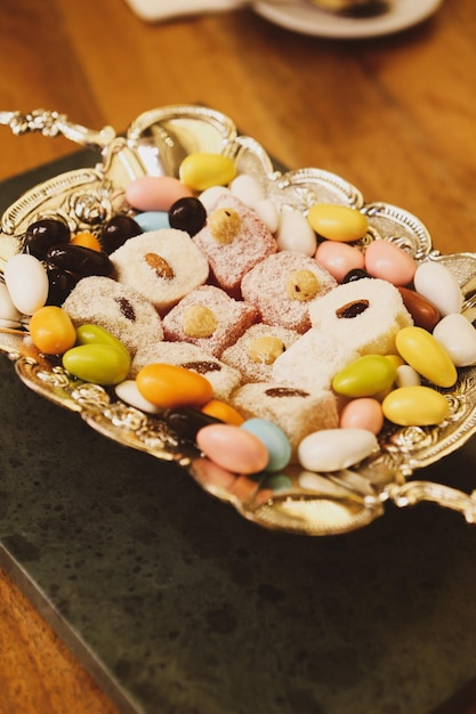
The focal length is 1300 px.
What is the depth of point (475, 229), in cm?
66.8
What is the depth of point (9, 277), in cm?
48.4
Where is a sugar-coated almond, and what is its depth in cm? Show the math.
Pixel: (336, 448)
Edges: (298, 456), (377, 441)
Size in the image = sqrt((377 - 298)**2 + (456 - 441)**2) = 80 px
True size ~ 2.7 cm
Distance = focal length * true size / size in the image = 1300 * 2.7 / 80 = 43.9 cm
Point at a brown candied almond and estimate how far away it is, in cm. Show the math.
Pixel: (285, 392)
Edges: (265, 391), (308, 392)
Size in the image = sqrt((308 - 265)**2 + (392 - 391)**2) = 43 px
True size ~ 1.5 cm
Distance = focal length * true size / size in the image = 1300 * 1.5 / 43 = 45.3 cm
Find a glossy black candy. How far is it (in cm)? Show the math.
Pixel: (79, 260)
Edges: (47, 253), (113, 267)
Size in the image = sqrt((113 - 47)**2 + (267 - 253)**2) = 67 px
True size ~ 2.6 cm
Distance = focal length * true size / size in the image = 1300 * 2.6 / 67 = 50.4 cm
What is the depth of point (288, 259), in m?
0.519
